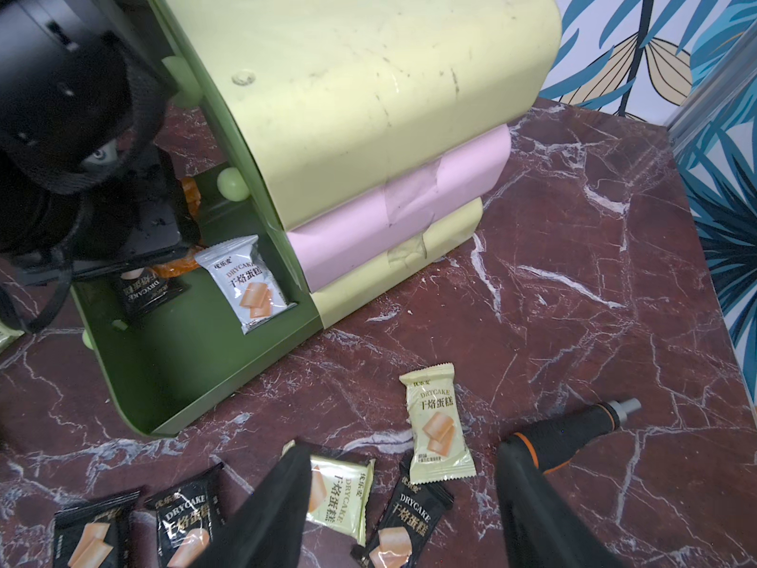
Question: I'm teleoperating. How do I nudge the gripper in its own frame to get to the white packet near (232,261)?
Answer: Left: 16.3 cm; down: 3.2 cm; forward: 21.3 cm.

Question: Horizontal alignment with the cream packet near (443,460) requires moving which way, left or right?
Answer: Right.

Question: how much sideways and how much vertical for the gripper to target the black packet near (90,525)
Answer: Left: 22.8 cm; down: 16.5 cm.

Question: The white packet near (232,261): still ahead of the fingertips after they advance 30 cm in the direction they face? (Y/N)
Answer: N.

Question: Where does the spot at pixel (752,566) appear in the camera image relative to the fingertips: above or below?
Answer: Below.

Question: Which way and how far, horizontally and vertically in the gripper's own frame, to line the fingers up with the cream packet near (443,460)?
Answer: Right: 3.3 cm; down: 15.8 cm.

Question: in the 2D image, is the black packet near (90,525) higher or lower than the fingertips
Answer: Lower.

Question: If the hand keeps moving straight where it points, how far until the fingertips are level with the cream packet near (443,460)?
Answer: 11.4 cm.

